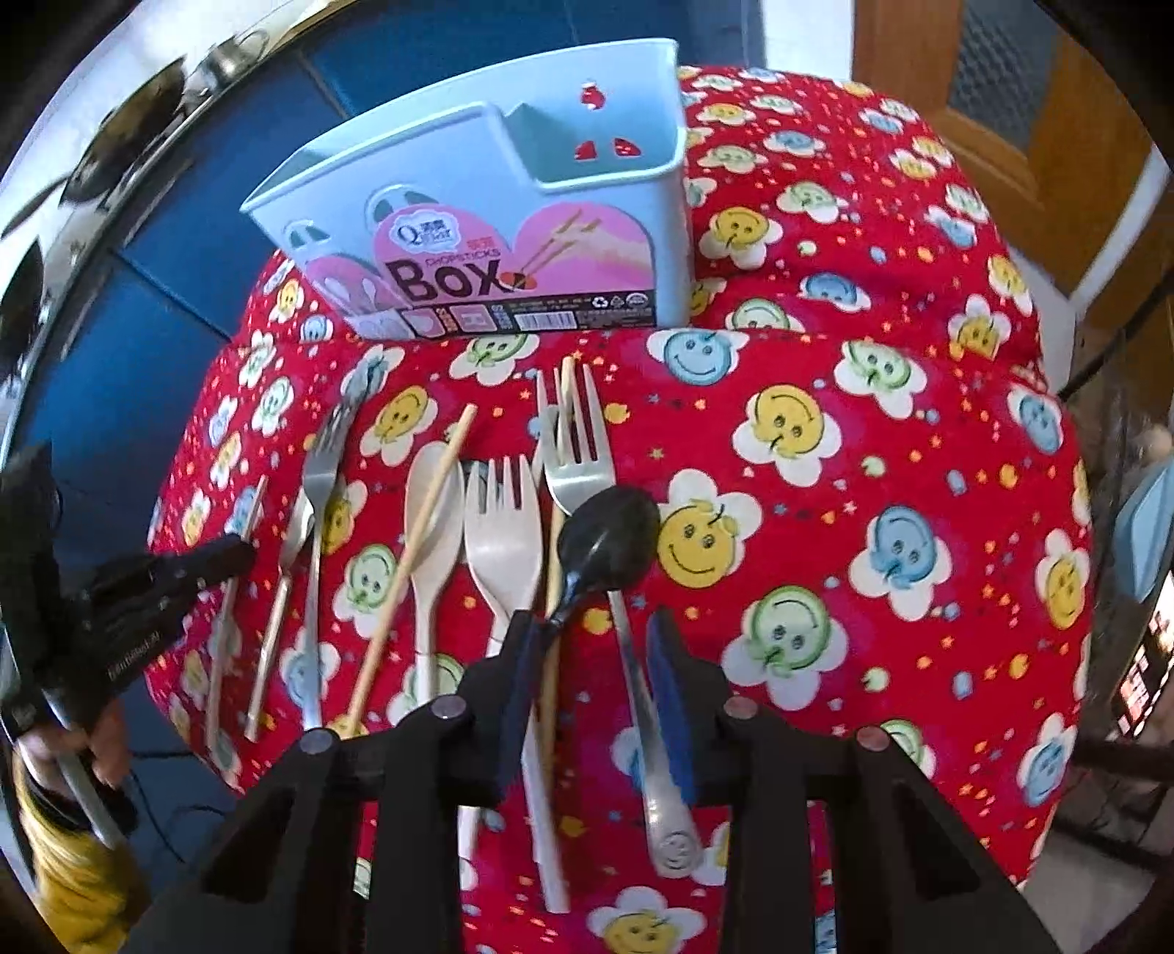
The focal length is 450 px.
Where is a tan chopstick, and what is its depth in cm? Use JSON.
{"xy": [417, 531], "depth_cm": 16.0}
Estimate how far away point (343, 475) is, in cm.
19.1
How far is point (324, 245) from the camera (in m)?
0.147
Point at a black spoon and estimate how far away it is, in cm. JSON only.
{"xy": [609, 538], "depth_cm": 14.0}
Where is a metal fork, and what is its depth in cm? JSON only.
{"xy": [580, 475], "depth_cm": 15.5}
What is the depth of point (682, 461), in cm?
15.3
